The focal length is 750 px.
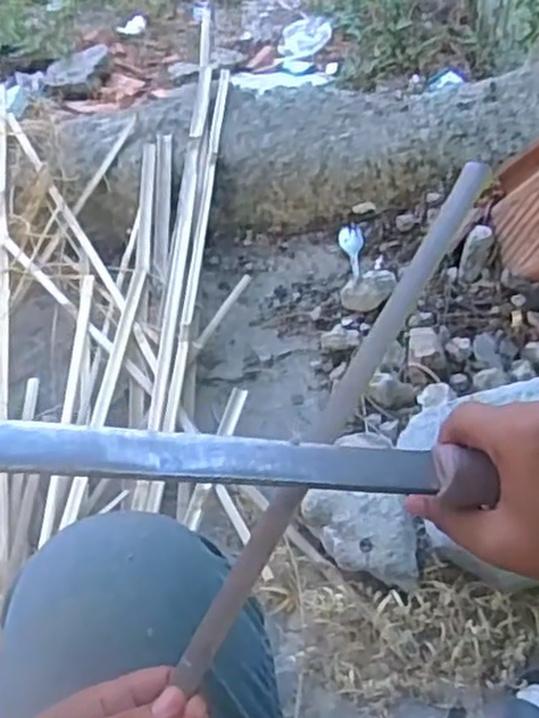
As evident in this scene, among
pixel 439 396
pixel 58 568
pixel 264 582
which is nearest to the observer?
pixel 58 568

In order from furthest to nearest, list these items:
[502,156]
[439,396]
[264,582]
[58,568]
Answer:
[502,156] → [439,396] → [264,582] → [58,568]

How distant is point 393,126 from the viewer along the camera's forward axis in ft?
3.992

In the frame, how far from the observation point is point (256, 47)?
7.044ft

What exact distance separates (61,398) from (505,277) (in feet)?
2.086

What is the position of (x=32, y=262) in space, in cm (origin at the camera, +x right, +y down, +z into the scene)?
(-34.1, -13.5, 108.9)

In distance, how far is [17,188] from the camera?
115.9 centimetres

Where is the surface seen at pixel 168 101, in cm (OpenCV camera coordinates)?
(-16.5, -41.6, 126.6)

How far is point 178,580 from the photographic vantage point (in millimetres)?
436

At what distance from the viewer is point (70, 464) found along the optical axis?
0.372 meters

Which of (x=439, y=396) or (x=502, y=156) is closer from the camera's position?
(x=439, y=396)

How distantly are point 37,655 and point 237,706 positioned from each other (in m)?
0.119

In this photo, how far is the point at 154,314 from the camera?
1.057 meters

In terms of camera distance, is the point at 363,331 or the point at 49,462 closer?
the point at 49,462

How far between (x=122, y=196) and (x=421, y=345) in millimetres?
517

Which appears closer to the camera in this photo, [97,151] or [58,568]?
[58,568]

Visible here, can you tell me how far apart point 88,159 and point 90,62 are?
3.077 ft

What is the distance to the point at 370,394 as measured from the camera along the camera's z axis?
39.81 inches

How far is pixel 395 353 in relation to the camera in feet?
3.418

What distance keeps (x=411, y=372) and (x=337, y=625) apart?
0.360 meters

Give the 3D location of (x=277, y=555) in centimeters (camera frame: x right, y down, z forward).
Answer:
(0.9, 23.5, 87.4)

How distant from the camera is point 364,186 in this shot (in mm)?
1195

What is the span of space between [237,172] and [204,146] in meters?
0.068
